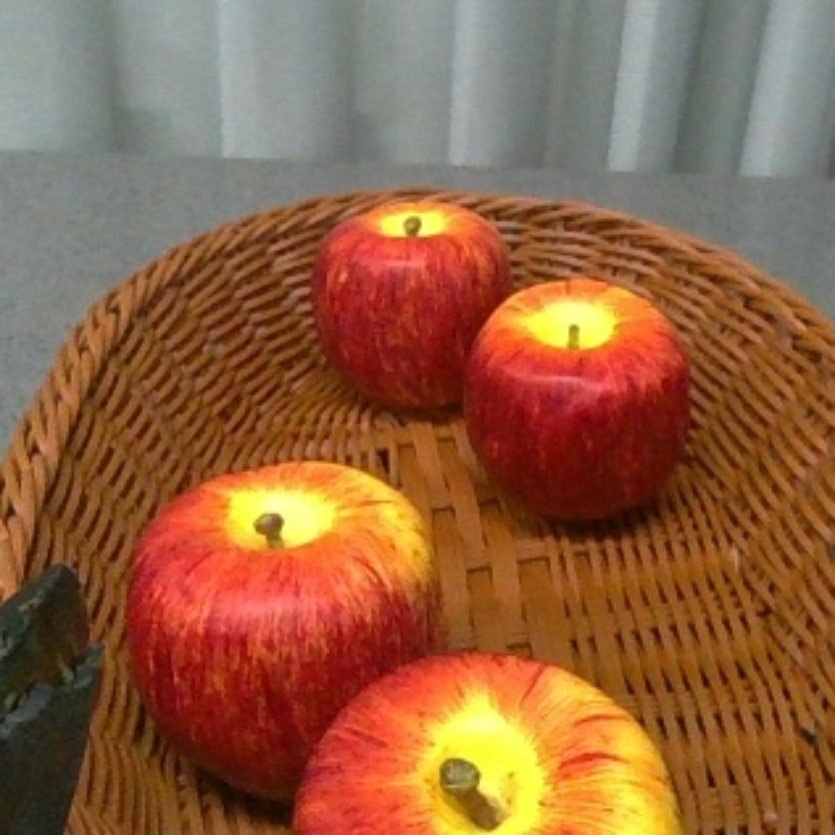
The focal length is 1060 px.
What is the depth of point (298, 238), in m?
0.407
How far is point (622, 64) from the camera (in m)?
0.644
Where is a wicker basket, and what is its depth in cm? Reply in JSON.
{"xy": [773, 615], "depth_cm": 29.3}
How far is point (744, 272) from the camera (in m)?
0.368
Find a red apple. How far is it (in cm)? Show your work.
Location: (409, 275)
Endpoints: (358, 391), (445, 203)
Size in the image = sqrt((445 - 358)**2 + (391 - 203)**2) = 207 px
Actual size ~ 7.4 cm
Distance = focal length * actual size / size in the image = 1060 * 7.4 / 207 = 37.9 cm
